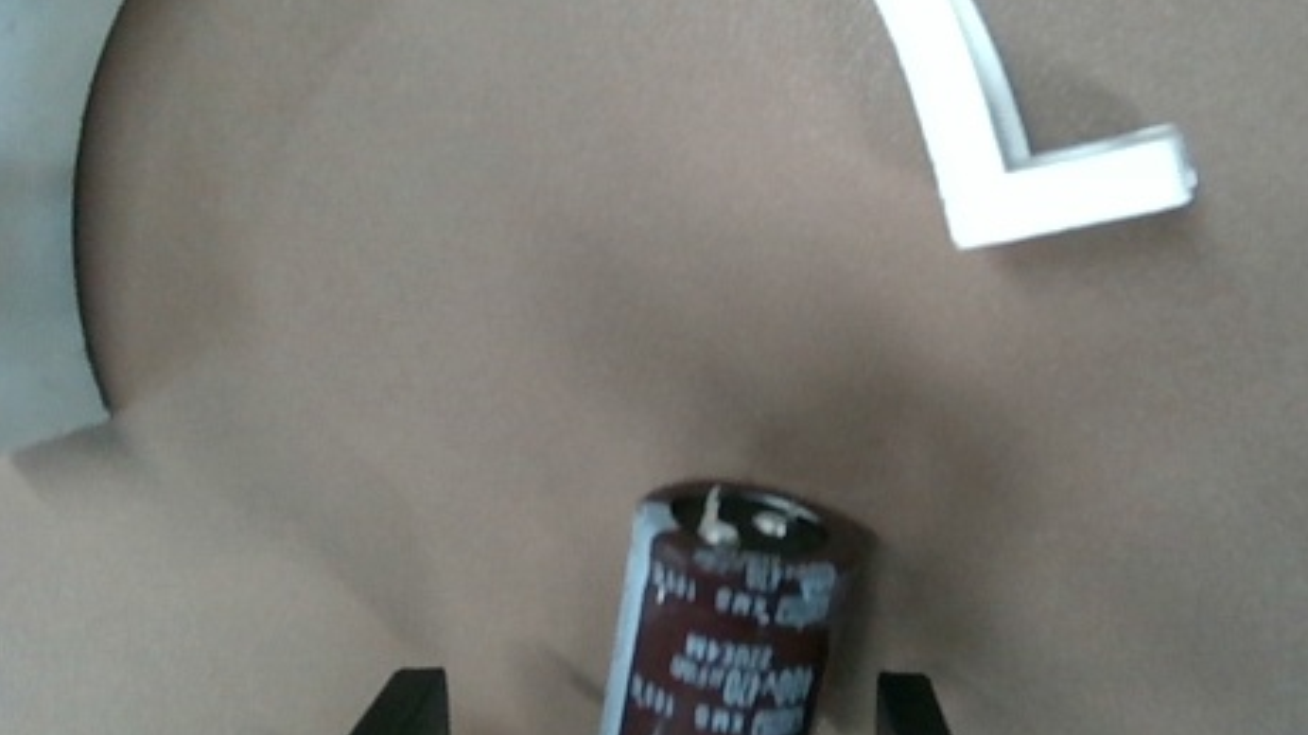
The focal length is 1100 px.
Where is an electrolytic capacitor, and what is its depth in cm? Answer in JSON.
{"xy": [724, 679], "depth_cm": 13.6}
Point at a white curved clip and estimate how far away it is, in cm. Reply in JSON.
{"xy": [32, 106], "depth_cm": 16.7}
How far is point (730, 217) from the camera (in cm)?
15.5
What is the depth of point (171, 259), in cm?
18.0
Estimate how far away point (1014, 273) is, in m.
0.146
